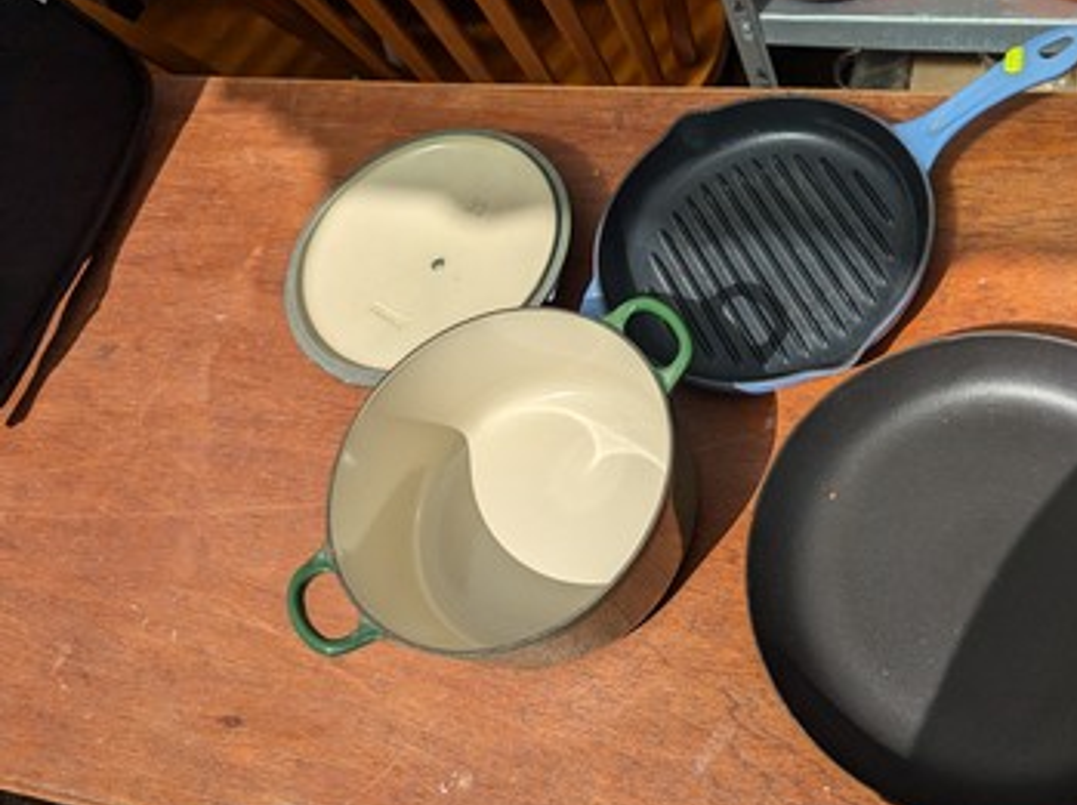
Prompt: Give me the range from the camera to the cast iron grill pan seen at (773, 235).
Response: 1.107 meters

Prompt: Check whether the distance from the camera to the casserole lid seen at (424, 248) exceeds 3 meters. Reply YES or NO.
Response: NO

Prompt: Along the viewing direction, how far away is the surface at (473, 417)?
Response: 1.045 meters

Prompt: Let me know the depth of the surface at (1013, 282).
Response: 1.083 meters

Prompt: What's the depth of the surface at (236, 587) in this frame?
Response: 1.065 meters

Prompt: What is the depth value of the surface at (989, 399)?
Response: 1.030 meters

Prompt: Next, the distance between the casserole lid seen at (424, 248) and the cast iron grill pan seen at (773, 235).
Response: 0.236 meters

